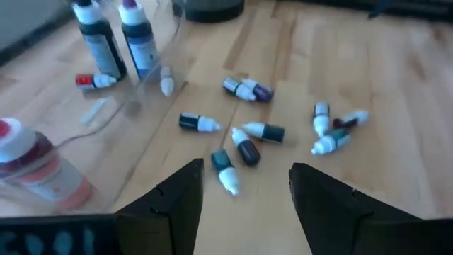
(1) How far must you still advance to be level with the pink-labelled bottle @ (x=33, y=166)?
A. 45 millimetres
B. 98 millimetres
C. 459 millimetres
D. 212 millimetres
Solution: A
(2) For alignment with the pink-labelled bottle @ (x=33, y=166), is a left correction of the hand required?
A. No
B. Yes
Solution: B
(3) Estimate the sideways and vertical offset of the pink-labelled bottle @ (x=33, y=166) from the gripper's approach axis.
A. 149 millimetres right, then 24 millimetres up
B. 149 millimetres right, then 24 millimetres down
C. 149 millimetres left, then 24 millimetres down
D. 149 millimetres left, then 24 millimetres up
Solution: C
